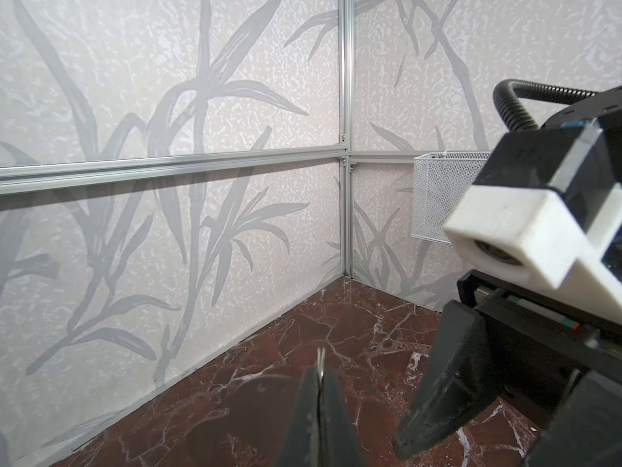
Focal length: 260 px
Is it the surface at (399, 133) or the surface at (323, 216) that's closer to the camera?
the surface at (399, 133)
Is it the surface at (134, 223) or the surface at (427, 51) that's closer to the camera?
the surface at (134, 223)
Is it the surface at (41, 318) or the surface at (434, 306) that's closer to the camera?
the surface at (41, 318)
